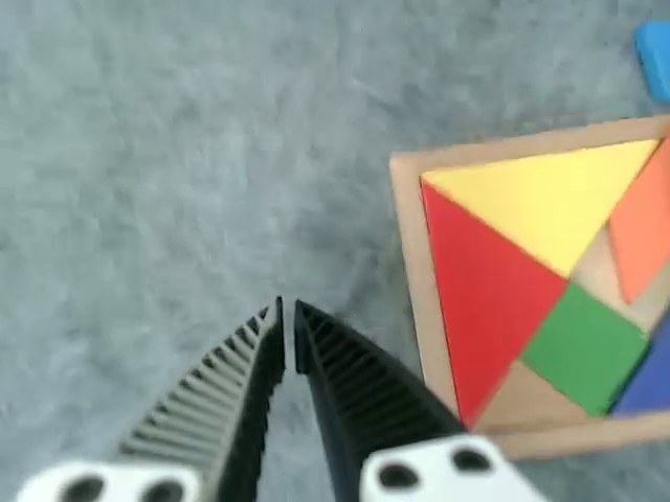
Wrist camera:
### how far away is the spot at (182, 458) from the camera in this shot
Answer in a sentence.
The spot at (182, 458) sits about 7.9 cm away.

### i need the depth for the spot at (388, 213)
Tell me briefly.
20.1 cm or so.

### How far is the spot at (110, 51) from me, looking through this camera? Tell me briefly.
About 22.0 cm from the camera.

